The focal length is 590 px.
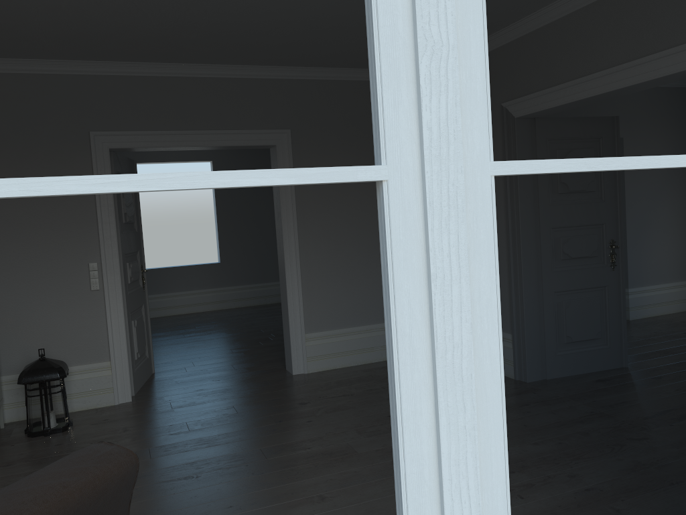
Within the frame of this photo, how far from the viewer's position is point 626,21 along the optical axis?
3.55 metres

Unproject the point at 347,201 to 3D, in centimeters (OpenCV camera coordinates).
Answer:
(4, -49, 553)

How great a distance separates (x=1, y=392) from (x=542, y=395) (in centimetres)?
399

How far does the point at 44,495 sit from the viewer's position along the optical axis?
4.73 feet

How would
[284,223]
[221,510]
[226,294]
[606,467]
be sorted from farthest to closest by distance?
[226,294]
[284,223]
[606,467]
[221,510]

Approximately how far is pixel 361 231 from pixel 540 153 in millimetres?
1769

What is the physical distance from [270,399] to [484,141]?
4.23 metres

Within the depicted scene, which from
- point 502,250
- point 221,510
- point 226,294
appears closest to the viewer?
point 221,510

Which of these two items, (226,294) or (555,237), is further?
(226,294)

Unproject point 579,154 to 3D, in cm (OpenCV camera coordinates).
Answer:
(188, -79, 472)

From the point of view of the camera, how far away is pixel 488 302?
29.6 inches

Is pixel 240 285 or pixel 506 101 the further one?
pixel 240 285

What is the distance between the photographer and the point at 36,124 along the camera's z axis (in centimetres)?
458

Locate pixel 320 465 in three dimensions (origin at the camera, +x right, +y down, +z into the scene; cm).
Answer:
(-13, 121, 339)

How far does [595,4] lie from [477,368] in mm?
3746

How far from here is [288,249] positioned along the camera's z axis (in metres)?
5.33

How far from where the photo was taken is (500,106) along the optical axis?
4.74m

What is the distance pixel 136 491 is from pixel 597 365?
11.9ft

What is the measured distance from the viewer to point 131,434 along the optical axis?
13.4ft

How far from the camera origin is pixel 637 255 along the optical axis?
6.85 metres

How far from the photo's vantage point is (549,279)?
185 inches

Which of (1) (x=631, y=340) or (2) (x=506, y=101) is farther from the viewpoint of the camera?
(1) (x=631, y=340)

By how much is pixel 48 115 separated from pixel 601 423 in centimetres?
454
